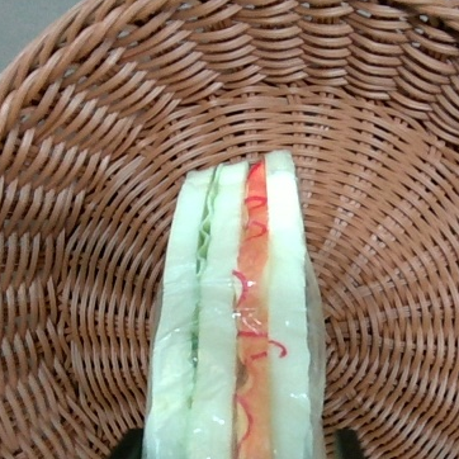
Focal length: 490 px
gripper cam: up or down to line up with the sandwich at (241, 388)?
up
